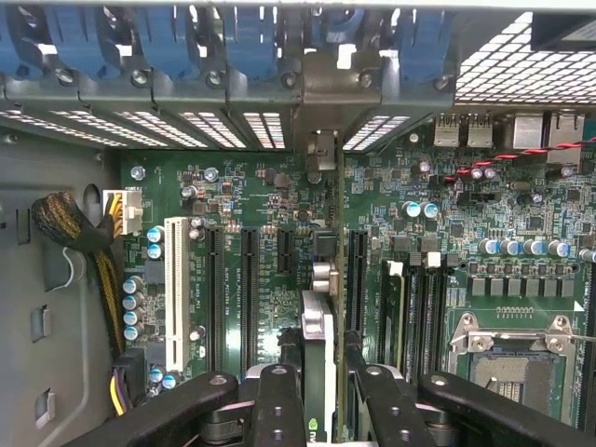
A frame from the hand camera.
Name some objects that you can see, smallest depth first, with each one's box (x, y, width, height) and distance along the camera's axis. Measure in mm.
red black wire: [442, 137, 154, 46], 183 mm
green motherboard: [122, 127, 474, 298], 215 mm

